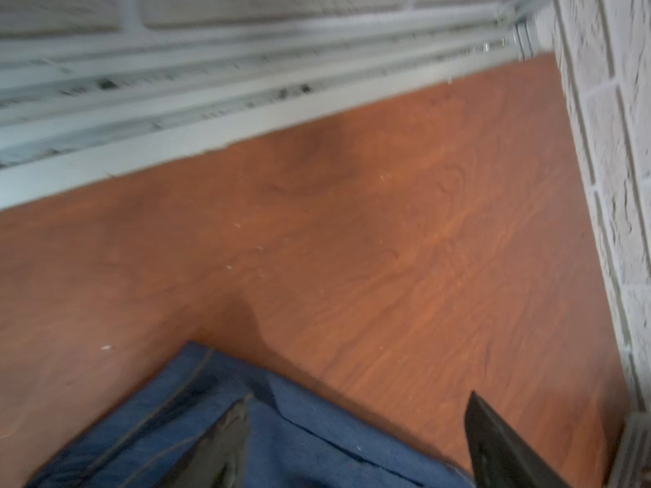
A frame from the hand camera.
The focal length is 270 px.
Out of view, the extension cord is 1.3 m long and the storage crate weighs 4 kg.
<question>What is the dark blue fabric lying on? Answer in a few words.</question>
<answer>A brown wooden surface</answer>
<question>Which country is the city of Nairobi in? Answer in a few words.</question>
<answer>Kenya</answer>
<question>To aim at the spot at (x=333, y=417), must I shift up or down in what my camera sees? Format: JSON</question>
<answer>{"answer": "down"}</answer>
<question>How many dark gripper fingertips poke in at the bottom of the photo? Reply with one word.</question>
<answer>Two</answer>
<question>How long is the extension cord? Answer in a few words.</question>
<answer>1.3 m</answer>
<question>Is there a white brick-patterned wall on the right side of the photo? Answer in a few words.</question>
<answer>Yes, there is</answer>
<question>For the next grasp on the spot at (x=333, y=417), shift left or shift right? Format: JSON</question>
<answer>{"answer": "left"}</answer>
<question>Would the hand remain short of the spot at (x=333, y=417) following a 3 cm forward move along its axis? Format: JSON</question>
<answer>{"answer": true}</answer>
